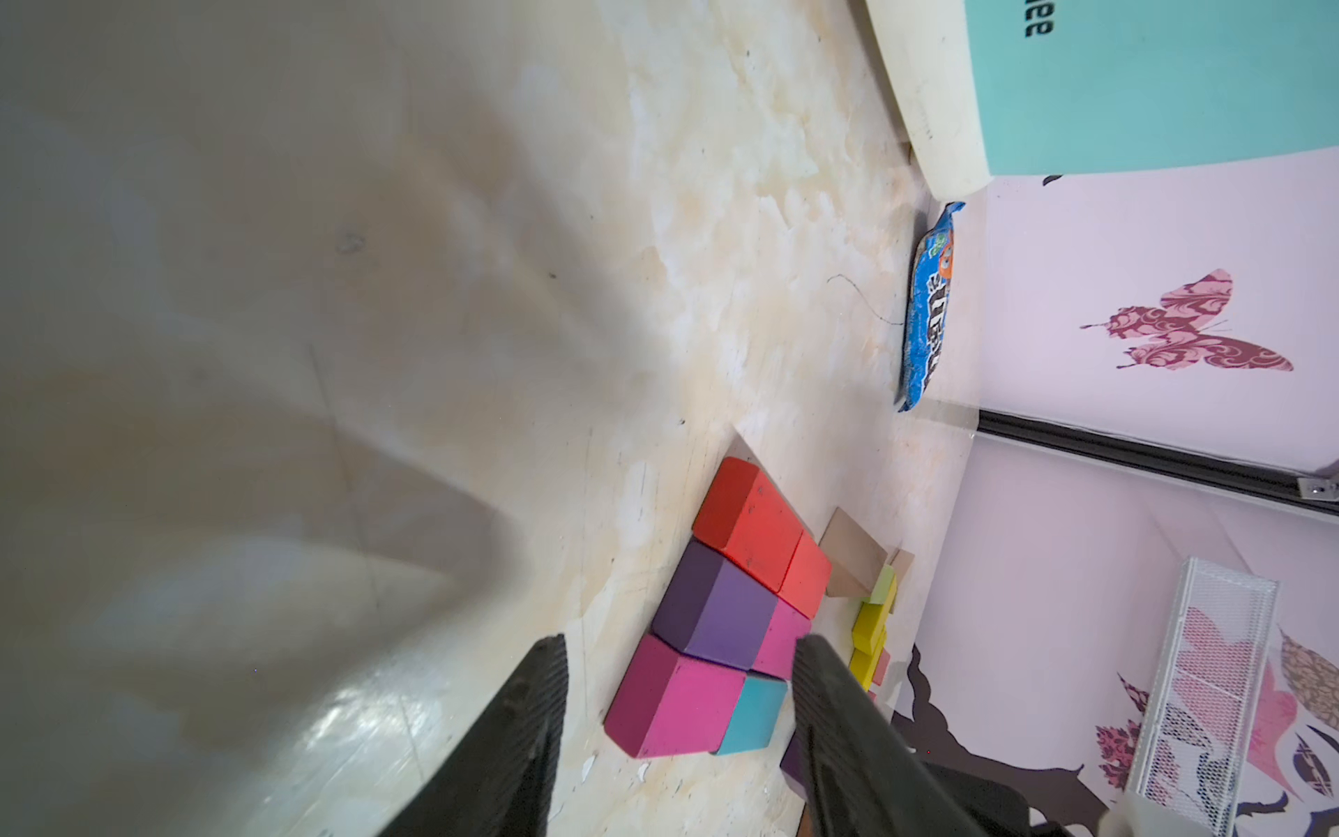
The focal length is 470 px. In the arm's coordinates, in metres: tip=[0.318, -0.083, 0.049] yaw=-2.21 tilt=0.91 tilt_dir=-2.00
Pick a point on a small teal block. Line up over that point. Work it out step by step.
Small teal block: pixel (755, 716)
Where the gripper would land: (559, 588)
Gap right in the picture ≈ 0.083 m
Gap up in the picture ≈ -0.107 m
Picture right, in the arm's axes = (cos(yaw), sin(yaw)) = (cos(-2.21), sin(-2.21)) = (-0.597, -0.803)
Picture up, in the arm's axes = (-sin(yaw), cos(yaw)) = (0.803, -0.597)
Move = gap right × picture right + gap up × picture up = 0.083 × (-0.597, -0.803) + (-0.107) × (0.803, -0.597) = (-0.135, -0.003) m
Goal = tip + move = (0.318, -0.083) + (-0.135, -0.003) = (0.183, -0.086) m
Distance to move = √((-0.135)² + (-0.003)²) = 0.135 m
Lined up already (within 0.02 m)? 0.135 ≥ 0.02, so no
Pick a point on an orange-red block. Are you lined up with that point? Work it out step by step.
Orange-red block: pixel (746, 524)
Where the gripper would land: (559, 588)
Gap right in the picture ≈ 0.065 m
Gap up in the picture ≈ -0.009 m (as if seen from straight overhead; perspective puts the point's pixel above the landing spot)
Picture right, in the arm's axes = (cos(yaw), sin(yaw)) = (cos(-2.21), sin(-2.21)) = (-0.597, -0.803)
Picture up, in the arm's axes = (-sin(yaw), cos(yaw)) = (0.803, -0.597)
Move = gap right × picture right + gap up × picture up = 0.065 × (-0.597, -0.803) + (-0.009) × (0.803, -0.597) = (-0.046, -0.047) m
Goal = tip + move = (0.318, -0.083) + (-0.046, -0.047) = (0.272, -0.130) m
Distance to move = √((-0.046)² + (-0.047)²) = 0.066 m
Lined up (within 0.02 m)? 0.066 ≥ 0.02, so no
